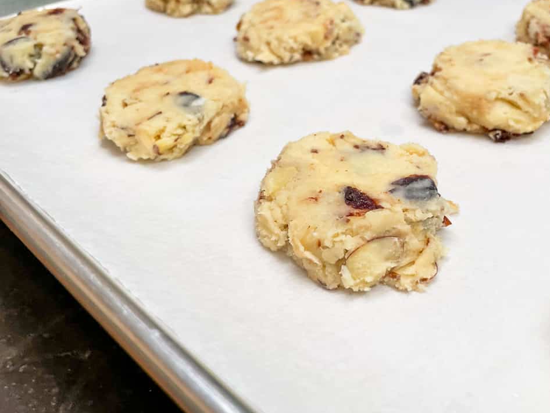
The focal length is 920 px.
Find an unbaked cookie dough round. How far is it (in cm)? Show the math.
Pixel: (355, 211)
Endpoints: (261, 186), (440, 240)
Size in pixels = √((440 − 261)² + (240 − 186)²) = 187 px
True size ≈ 5.1 cm
Depth = focal length × true size / size in pixels = 920 × 5.1 / 187 = 25.1 cm
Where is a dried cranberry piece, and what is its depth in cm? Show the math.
Pixel: (415, 187)
Endpoints: (390, 184), (437, 190)
Size in pixels = √((437 − 390)² + (190 − 184)²) = 47 px
True size ≈ 1.3 cm
Depth = focal length × true size / size in pixels = 920 × 1.3 / 47 = 25.4 cm
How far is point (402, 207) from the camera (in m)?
0.251
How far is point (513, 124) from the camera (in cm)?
29.6
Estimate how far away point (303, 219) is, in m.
0.248
